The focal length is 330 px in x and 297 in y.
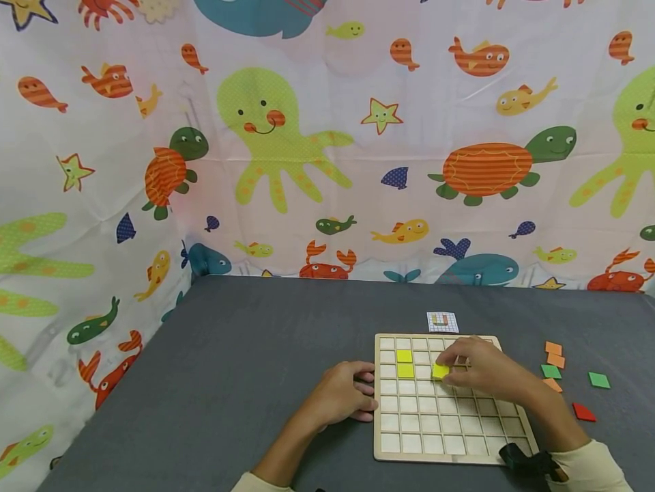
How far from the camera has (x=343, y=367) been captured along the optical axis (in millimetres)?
481

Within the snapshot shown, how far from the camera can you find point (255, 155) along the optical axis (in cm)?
61.1

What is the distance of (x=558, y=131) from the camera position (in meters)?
0.488

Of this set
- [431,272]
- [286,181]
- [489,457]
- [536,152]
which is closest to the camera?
[489,457]

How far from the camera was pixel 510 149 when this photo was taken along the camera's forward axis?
1.721ft

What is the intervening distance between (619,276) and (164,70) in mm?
953

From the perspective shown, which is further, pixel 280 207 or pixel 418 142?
pixel 280 207

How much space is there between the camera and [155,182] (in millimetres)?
611

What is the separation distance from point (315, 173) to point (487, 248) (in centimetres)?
38.2

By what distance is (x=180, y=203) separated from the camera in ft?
2.412

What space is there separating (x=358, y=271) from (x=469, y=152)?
1.172 ft

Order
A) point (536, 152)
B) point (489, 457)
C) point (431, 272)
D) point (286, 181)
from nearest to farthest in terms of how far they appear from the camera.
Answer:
point (489, 457)
point (536, 152)
point (286, 181)
point (431, 272)

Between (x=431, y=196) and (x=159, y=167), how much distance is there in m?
0.491

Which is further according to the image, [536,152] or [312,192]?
[312,192]

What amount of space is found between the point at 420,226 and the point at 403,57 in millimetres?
321

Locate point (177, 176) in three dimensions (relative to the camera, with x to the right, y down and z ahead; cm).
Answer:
(-29.1, -15.2, 68.3)

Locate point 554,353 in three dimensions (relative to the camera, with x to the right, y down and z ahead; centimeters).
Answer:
(39.5, 20.8, 54.0)

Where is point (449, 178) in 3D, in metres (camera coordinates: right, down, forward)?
(0.218, -0.134, 0.572)

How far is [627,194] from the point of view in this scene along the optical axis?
52.4 cm

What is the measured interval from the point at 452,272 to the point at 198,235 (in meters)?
0.567

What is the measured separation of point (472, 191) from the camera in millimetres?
580

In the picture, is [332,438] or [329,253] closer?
[332,438]

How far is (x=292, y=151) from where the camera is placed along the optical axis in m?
0.593
